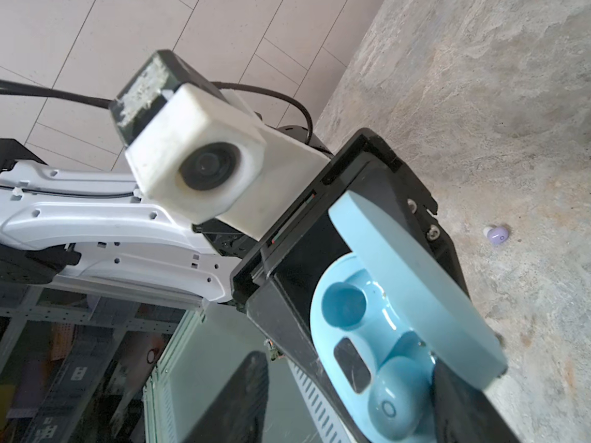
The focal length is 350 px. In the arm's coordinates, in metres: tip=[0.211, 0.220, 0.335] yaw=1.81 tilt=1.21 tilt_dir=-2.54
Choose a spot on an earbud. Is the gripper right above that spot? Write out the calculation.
Earbud: at (393, 398)
Going straight down, the gripper lands at: (371, 376)
Offset right in the image ≈ 0.008 m
Offset up in the image ≈ -0.005 m
Image right, in the arm's axes = (cos(yaw), sin(yaw)) = (cos(1.81), sin(1.81)) = (-0.237, 0.972)
Image up, in the arm's axes = (-sin(yaw), cos(yaw)) = (-0.972, -0.237)
Move = offset right × image right + offset up × image up = 0.008 × (-0.237, 0.972) + (-0.005) × (-0.972, -0.237) = (0.003, 0.009) m
Goal = tip + move = (0.211, 0.220) + (0.003, 0.009) = (0.214, 0.229) m
Length of the move = √(0.003² + 0.009²) = 0.009 m
Lined up (within 0.02 m)? 0.009 < 0.02, so yes
